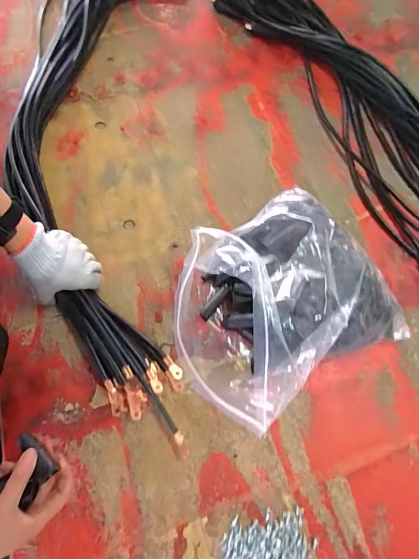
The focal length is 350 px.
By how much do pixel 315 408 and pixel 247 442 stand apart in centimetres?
11.4

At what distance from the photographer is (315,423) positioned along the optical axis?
1.773 ft

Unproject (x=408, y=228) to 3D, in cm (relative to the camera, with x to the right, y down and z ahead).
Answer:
(35.3, -9.6, 65.2)

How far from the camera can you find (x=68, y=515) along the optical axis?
475 millimetres

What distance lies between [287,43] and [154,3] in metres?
0.365

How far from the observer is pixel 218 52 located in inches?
30.92

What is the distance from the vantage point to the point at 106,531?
0.469m

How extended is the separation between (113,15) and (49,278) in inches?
28.91

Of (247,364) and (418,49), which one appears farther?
(418,49)

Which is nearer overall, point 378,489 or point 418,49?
point 378,489

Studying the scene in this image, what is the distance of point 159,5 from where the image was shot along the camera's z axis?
0.827 m

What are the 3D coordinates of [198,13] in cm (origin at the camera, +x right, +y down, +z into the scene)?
(-3.0, -67.0, 82.2)

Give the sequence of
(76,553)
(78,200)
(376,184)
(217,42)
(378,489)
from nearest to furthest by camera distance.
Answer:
(76,553) < (378,489) < (78,200) < (376,184) < (217,42)

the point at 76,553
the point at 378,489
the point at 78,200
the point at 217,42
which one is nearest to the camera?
the point at 76,553

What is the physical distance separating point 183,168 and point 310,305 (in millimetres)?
368

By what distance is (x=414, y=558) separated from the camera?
498 mm

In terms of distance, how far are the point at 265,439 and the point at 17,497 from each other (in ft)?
1.053

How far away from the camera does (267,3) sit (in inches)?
33.03

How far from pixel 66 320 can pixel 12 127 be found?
1.328ft

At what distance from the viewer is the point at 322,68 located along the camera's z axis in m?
0.767

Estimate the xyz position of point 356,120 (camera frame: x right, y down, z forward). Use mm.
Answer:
(310, -344, 747)

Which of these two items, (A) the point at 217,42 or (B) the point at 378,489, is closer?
(B) the point at 378,489

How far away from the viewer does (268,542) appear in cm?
47.9
